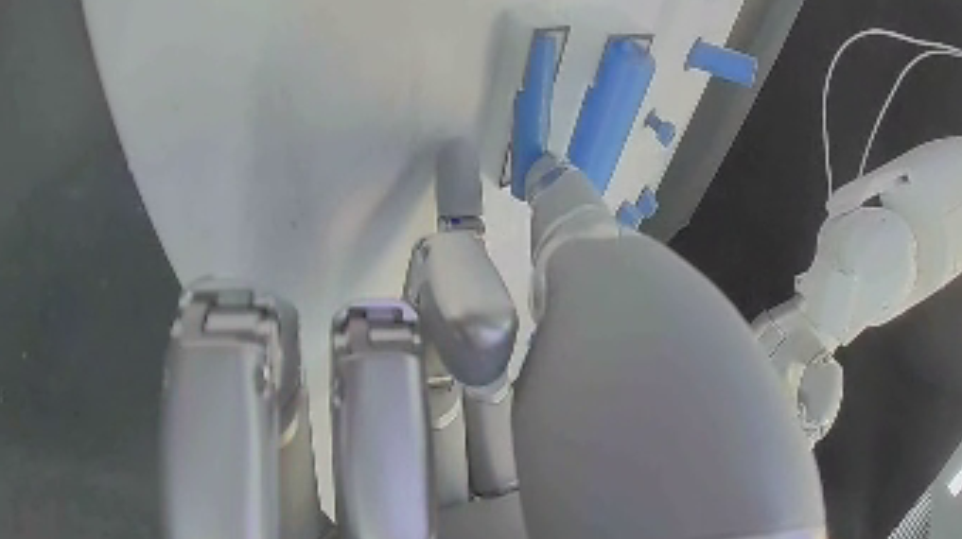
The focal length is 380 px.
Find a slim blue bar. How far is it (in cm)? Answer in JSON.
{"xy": [625, 72], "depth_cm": 13.8}
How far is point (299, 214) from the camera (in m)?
0.10
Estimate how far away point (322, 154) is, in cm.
9.7
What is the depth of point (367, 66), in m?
0.09
